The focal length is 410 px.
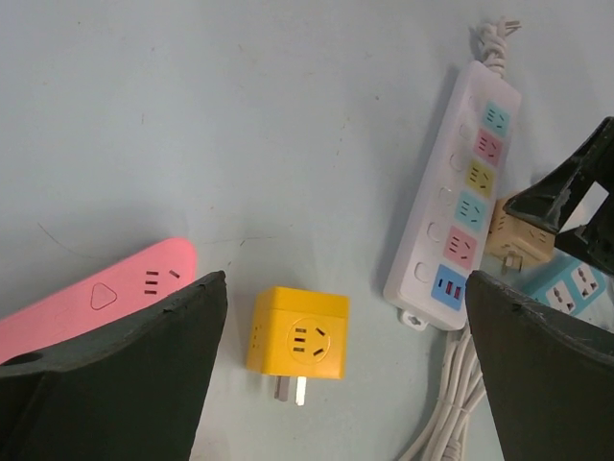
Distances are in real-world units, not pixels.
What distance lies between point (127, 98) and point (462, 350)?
0.36 metres

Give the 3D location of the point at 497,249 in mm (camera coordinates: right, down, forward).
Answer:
(196, 19, 406)

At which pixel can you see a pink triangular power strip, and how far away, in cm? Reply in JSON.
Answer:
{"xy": [83, 303], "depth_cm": 26.5}

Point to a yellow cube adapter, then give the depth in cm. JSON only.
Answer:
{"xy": [299, 336], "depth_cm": 28.4}

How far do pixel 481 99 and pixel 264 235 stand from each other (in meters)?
0.29

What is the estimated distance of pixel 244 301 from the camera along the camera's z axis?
1.103ft

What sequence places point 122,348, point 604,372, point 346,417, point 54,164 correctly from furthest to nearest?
point 346,417, point 54,164, point 122,348, point 604,372

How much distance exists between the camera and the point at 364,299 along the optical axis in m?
0.37

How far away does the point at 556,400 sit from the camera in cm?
8.0

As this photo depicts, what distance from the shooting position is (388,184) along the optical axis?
1.344 feet

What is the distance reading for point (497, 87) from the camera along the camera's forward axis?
1.497 feet

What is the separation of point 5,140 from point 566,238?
18.93 inches

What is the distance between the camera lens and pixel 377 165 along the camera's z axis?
0.41 metres

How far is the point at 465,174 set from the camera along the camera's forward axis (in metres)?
0.41

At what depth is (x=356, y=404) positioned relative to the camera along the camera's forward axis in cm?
34.4

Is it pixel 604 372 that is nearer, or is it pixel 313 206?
pixel 604 372

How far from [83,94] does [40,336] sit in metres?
0.19

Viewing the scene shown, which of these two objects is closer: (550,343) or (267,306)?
(550,343)

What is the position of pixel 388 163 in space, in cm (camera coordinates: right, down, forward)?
(8.3, -6.8, 41.6)
